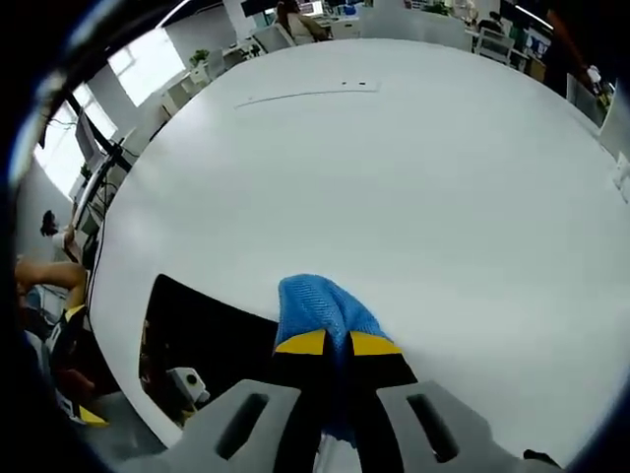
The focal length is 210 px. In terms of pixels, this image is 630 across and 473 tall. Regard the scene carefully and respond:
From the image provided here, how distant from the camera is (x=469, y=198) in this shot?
158 mm

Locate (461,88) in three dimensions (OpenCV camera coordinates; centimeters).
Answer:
(26.7, -29.6, 25.7)

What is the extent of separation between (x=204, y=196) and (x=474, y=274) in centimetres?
29.4

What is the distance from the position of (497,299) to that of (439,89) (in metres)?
0.353

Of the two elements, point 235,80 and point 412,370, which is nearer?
point 412,370

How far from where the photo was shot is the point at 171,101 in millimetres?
2470

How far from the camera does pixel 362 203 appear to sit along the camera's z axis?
0.174 m

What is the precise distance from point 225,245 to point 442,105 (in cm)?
34.8

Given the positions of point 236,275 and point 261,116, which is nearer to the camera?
point 236,275

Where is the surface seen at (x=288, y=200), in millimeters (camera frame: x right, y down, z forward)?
(-34, -36, 190)

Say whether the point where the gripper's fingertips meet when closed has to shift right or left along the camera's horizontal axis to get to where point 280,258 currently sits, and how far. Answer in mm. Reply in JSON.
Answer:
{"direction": "left", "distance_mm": 47}

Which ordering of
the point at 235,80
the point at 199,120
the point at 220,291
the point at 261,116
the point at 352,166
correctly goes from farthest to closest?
1. the point at 235,80
2. the point at 199,120
3. the point at 261,116
4. the point at 352,166
5. the point at 220,291

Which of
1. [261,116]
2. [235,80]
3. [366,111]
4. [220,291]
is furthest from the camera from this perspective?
[235,80]

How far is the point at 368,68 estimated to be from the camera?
323 mm

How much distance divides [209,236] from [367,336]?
17.9cm

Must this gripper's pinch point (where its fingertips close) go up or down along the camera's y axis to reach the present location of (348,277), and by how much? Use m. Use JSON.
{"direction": "up", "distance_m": 0.028}

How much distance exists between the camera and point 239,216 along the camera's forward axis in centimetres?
19.4

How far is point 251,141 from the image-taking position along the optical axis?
0.253 metres

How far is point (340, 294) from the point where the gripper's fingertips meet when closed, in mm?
27

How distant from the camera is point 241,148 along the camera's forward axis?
25.0cm

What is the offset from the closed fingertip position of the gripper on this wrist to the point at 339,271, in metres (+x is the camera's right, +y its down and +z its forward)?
(-0.001, -0.032, 0.023)

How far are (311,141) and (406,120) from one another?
0.412 feet

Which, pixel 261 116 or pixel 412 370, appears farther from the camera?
pixel 261 116

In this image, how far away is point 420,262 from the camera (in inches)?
5.60

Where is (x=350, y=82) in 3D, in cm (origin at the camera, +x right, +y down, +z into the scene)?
(4.7, -28.4, 29.5)

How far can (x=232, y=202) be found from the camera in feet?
0.674

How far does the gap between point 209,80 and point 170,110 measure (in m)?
1.313
